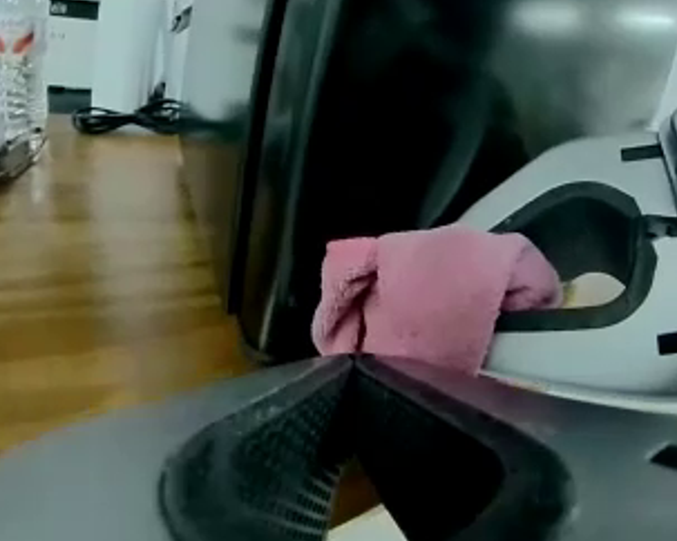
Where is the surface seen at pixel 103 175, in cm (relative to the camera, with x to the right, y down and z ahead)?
(-25.8, -9.2, 31.7)

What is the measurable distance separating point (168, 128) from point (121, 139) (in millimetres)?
77

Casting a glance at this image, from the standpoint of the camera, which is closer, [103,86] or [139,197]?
[139,197]

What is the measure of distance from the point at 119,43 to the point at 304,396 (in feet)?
4.019

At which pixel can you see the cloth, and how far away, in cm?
(416,293), 10.9 cm

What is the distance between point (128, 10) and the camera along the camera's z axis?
2.456 feet

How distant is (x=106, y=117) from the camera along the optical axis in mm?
397

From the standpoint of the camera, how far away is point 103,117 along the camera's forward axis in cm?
39.5

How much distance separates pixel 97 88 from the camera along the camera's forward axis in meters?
0.849

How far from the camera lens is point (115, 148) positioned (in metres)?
0.381

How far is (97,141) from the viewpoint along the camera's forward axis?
38.2 cm

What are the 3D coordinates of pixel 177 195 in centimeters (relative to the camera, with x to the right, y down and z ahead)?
(-16.6, -7.2, 32.2)

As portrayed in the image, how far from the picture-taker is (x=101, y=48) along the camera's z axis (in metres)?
0.779

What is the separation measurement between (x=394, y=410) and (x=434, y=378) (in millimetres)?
15

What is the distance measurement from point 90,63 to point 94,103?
2.286 feet

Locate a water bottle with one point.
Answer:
(18, 50)

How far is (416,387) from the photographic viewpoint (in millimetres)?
97
